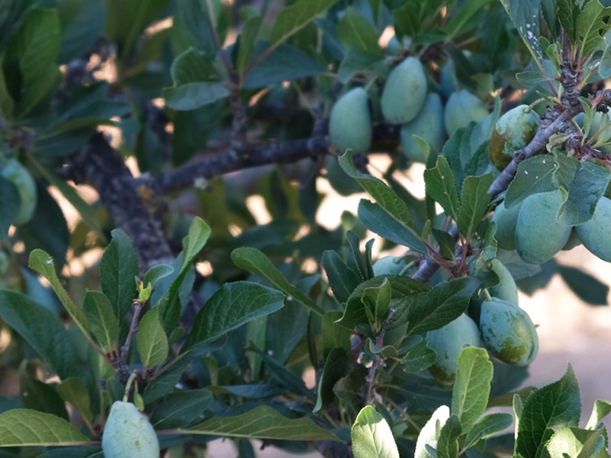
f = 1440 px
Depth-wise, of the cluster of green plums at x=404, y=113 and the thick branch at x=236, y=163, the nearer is the cluster of green plums.
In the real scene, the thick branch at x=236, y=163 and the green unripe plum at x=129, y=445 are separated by 10 in, point to point.
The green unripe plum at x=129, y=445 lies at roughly 22 in from the camera.
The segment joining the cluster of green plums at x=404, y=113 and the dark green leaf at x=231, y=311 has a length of 6 in.
